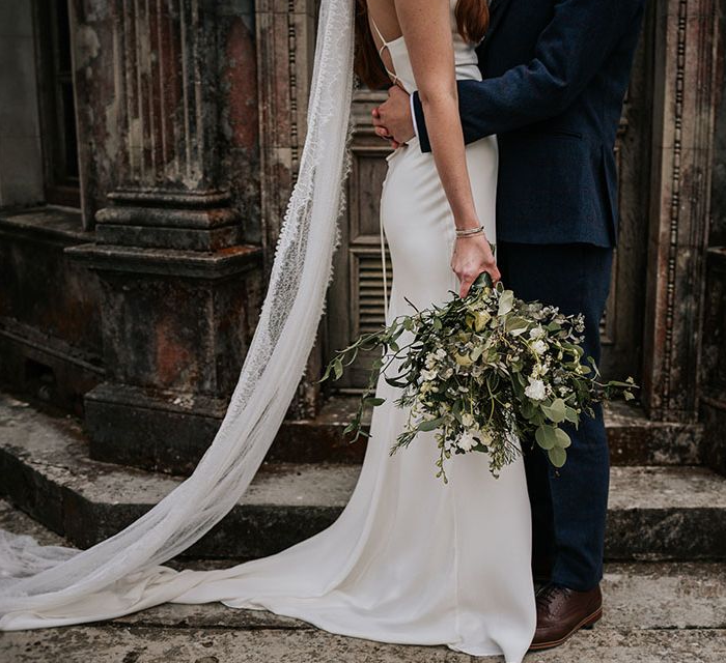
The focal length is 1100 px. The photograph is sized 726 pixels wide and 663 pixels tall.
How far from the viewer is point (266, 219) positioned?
165 inches

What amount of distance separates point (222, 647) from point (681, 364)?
6.65ft

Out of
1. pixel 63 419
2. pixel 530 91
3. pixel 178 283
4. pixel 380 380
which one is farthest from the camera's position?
pixel 63 419

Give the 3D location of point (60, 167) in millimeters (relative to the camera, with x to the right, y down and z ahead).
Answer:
(-1576, -857, 5708)

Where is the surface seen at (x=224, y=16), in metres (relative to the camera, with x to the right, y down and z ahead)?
(-0.52, -1.18, 4.09)

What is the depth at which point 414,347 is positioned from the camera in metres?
2.93

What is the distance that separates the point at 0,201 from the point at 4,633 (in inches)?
115

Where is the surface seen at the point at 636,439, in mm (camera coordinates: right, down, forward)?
(1046, 415, 4200)

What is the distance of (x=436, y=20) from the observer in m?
2.92

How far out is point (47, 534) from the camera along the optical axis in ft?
13.8

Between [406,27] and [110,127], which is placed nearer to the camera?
[406,27]

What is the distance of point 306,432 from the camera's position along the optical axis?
4.30 metres

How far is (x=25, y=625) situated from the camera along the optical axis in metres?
3.43

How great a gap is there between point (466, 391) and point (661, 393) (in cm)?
167

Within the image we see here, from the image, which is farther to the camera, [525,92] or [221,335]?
[221,335]

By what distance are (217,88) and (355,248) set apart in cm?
84

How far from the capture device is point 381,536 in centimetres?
347

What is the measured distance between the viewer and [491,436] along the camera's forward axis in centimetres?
282

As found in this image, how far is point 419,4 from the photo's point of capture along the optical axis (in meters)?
2.91

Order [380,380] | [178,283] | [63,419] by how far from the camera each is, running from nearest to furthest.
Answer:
1. [380,380]
2. [178,283]
3. [63,419]

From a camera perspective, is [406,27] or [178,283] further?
[178,283]

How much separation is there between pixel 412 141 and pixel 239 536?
159 cm

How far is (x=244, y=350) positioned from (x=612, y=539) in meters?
1.55
